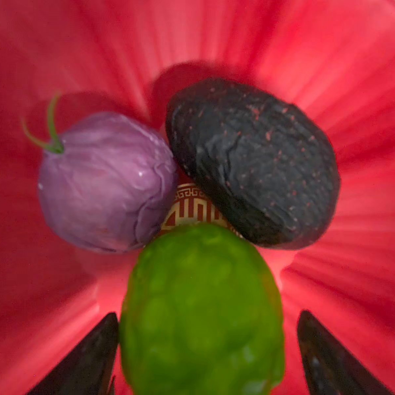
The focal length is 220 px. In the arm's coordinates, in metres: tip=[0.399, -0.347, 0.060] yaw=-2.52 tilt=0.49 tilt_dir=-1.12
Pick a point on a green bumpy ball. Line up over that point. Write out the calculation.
Green bumpy ball: at (198, 273)
Going straight down, the gripper lands at: (204, 326)
Gap right in the picture ≈ -0.003 m
Gap up in the picture ≈ 0.025 m
Picture right, in the arm's axes = (cos(yaw), sin(yaw)) = (cos(-2.52), sin(-2.52)) = (-0.813, -0.582)
Picture up, in the arm's axes = (-sin(yaw), cos(yaw)) = (0.582, -0.813)
Move = gap right · picture right + gap up · picture up = -0.003 · (-0.813, -0.582) + 0.025 · (0.582, -0.813) = (0.017, -0.019) m
New position = tip + move = (0.399, -0.347) + (0.017, -0.019) = (0.416, -0.366) m
Length of the move = √(0.017² + (-0.019)²) = 0.025 m
Lined up already (within 0.02 m)? 0.025 ≥ 0.02, so no
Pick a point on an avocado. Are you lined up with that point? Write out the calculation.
Avocado: at (253, 160)
Going straight down, the gripper lands at: (204, 326)
Gap right in the picture ≈ 0.017 m
Gap up in the picture ≈ 0.064 m
Picture right, in the arm's axes = (cos(yaw), sin(yaw)) = (cos(-2.52), sin(-2.52)) = (-0.813, -0.582)
Picture up, in the arm's axes = (-sin(yaw), cos(yaw)) = (0.582, -0.813)
Move = gap right · picture right + gap up · picture up = 0.017 · (-0.813, -0.582) + 0.064 · (0.582, -0.813) = (0.023, -0.062) m
New position = tip + move = (0.399, -0.347) + (0.023, -0.062) = (0.422, -0.409) m
Length of the move = √(0.023² + (-0.062)²) = 0.066 m
Lined up (within 0.02 m)? 0.066 ≥ 0.02, so no
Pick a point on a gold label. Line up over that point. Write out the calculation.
Gold label: at (190, 207)
Going straight down, the gripper lands at: (204, 326)
Gap right in the picture ≈ -0.004 m
Gap up in the picture ≈ 0.046 m
Picture right, in the arm's axes = (cos(yaw), sin(yaw)) = (cos(-2.52), sin(-2.52)) = (-0.813, -0.582)
Picture up, in the arm's axes = (-sin(yaw), cos(yaw)) = (0.582, -0.813)
Move = gap right · picture right + gap up · picture up = -0.004 · (-0.813, -0.582) + 0.046 · (0.582, -0.813) = (0.030, -0.035) m
New position = tip + move = (0.399, -0.347) + (0.030, -0.035) = (0.429, -0.382) m
Length of the move = √(0.030² + (-0.035)²) = 0.046 m
Lined up already (within 0.02 m)? 0.046 ≥ 0.02, so no
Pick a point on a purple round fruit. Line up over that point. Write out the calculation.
Purple round fruit: at (107, 184)
Going straight down, the gripper lands at: (204, 326)
Gap right in the picture ≈ -0.036 m
Gap up in the picture ≈ 0.055 m
Picture right, in the arm's axes = (cos(yaw), sin(yaw)) = (cos(-2.52), sin(-2.52)) = (-0.813, -0.582)
Picture up, in the arm's axes = (-sin(yaw), cos(yaw)) = (0.582, -0.813)
Move = gap right · picture right + gap up · picture up = -0.036 · (-0.813, -0.582) + 0.055 · (0.582, -0.813) = (0.061, -0.024) m
New position = tip + move = (0.399, -0.347) + (0.061, -0.024) = (0.460, -0.371) m
Length of the move = √(0.061² + (-0.024)²) = 0.066 m
Lined up already (within 0.02 m)? 0.066 ≥ 0.02, so no
